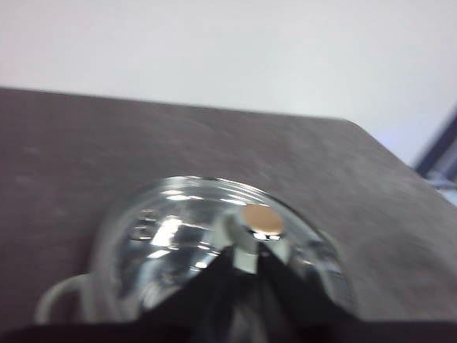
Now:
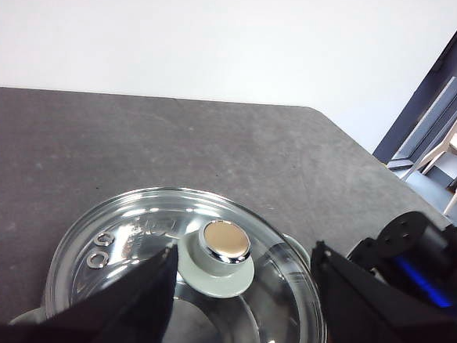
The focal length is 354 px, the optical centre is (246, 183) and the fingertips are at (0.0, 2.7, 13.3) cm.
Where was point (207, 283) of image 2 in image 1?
[243, 260]
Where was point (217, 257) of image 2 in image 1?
[254, 234]
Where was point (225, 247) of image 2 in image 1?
[262, 226]
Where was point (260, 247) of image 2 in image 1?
[291, 239]
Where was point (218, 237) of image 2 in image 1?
[255, 217]
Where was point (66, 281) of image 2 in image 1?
[112, 250]
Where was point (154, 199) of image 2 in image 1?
[193, 187]
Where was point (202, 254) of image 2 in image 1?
[239, 231]
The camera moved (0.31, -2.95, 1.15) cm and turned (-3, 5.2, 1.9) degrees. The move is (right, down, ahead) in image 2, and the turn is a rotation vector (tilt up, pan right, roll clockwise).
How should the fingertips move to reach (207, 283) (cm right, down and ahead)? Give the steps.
Match in image 1: (243, 260)
Lens distortion: small
Without the rotation = (243, 260) rotated by (3, -5.2, -1.9) degrees = (213, 242)
Parallax in y = 242 - 283 = -41 px
Pixels from centre = 242 - 183 = 59 px
Depth = (focal length * move down - pixels from centre * move ahead) / parallax = (354 * (-2.95) - 59 * 1.15) / (-41) = (-1044.3 - 67.85) / (-41) = -1112.15 / (-41) = 27.1 cm
Right of the camera = (x - centre x) * depth / focal length = (207 - 246) * 27.1 / 354 = -3.0 cm
Down from the camera = (y - centre y) * depth / focal length = (283 - 183) * 27.1 / 354 = 7.7 cm
From the fingertips = (right, down, depth) - fingertips = (-3.0, 7.7, 27.1) - (0.0, 2.7, 13.3) = (-3.0, 5.0, 13.8) cm
Between the fingers? no
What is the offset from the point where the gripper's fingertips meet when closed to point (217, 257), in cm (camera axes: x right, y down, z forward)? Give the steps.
Match in image 1: (254, 234)
Lens distortion: small
Without the rotation = (254, 234) rotated by (3, -5.2, -1.9) degrees = (223, 216)
Parallax in y = 216 - 257 = -41 px
Pixels from centre = 216 - 183 = 33 px
Depth = (focal length * move down - pixels from centre * move ahead) / parallax = (354 * (-2.95) - 33 * 1.15) / (-41) = (-1044.3 - 37.95) / (-41) = -1082.25 / (-41) = 26.4 cm
Right of the camera = (x - centre x) * depth / focal length = (217 - 246) * 26.4 / 354 = -2.2 cm
Down from the camera = (y - centre y) * depth / focal length = (257 - 183) * 26.4 / 354 = 5.5 cm
From the fingertips = (right, down, depth) - fingertips = (-2.2, 5.5, 26.4) - (0.0, 2.7, 13.3) = (-2.2, 2.8, 13.1) cm
Between the fingers? no
